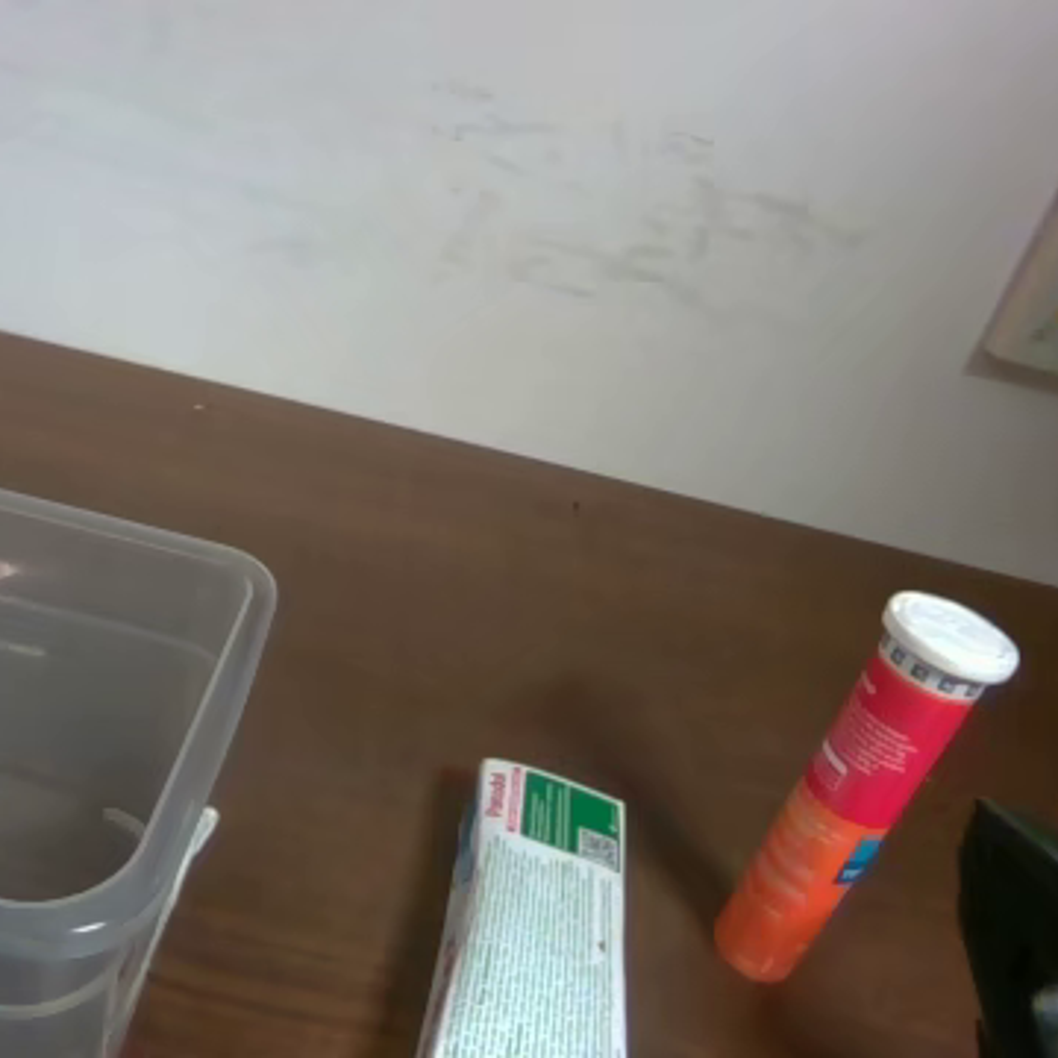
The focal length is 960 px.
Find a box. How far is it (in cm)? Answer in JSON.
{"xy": [539, 938], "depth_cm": 26.4}
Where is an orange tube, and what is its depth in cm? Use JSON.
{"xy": [859, 792], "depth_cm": 26.8}
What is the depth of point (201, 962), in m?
0.27
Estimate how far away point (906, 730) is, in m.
0.25
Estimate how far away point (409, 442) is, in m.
0.61
